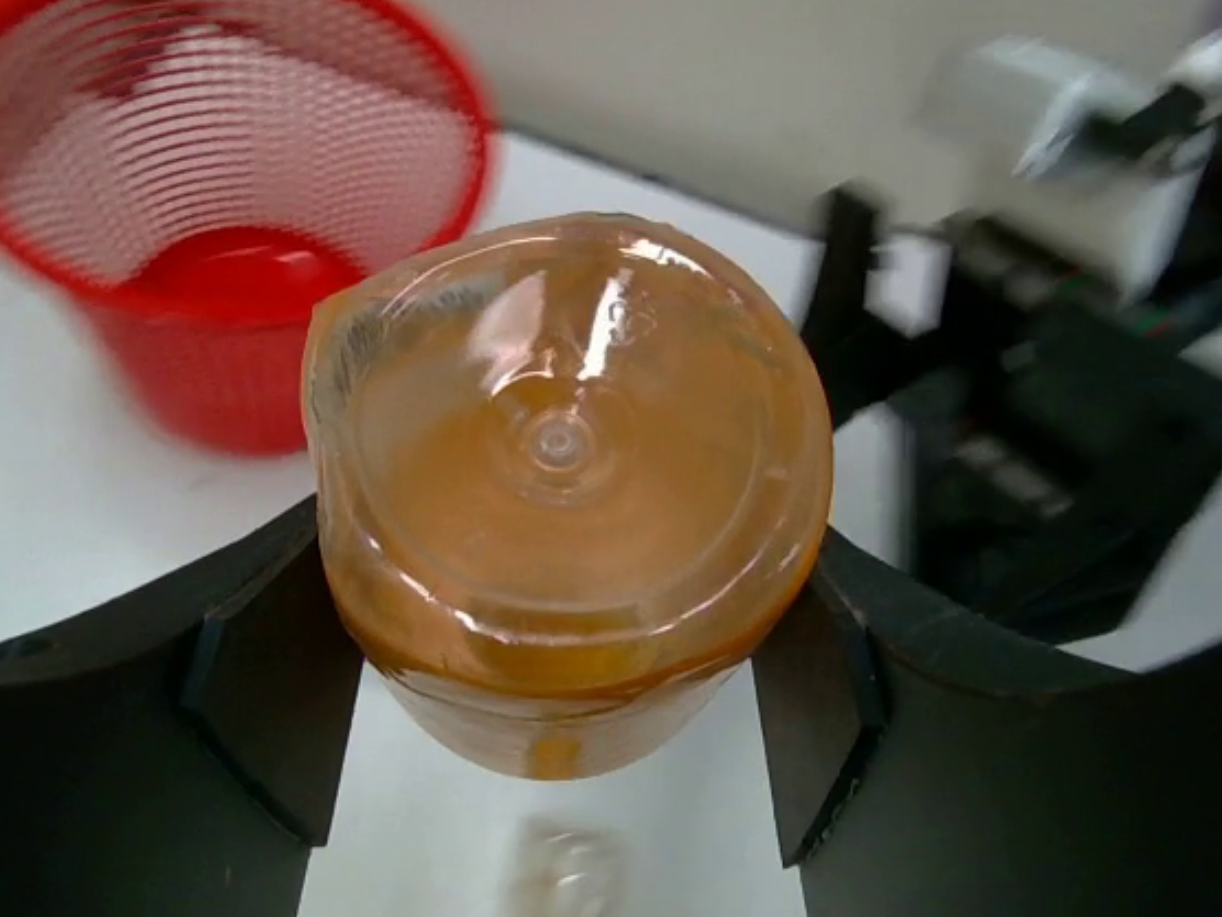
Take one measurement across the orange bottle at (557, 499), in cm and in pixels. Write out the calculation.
True size ≈ 6.2 cm
Opposite edges: (323, 558), (829, 431)
Apparent size = sqrt((829 - 323)^2 + (558 - 431)^2) = 522 px
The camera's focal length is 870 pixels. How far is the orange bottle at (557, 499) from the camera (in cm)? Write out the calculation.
Distance from the camera = focal length * true size / apparent size = 870 * 6.2 / 522 = 10.3 cm
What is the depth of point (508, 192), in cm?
73.1
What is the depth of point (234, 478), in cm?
54.9
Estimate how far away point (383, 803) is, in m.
0.48
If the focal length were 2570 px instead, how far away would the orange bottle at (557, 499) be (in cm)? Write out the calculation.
Distance from the camera = focal length * true size / apparent size = 2570 * 6.2 / 522 = 30.5 cm
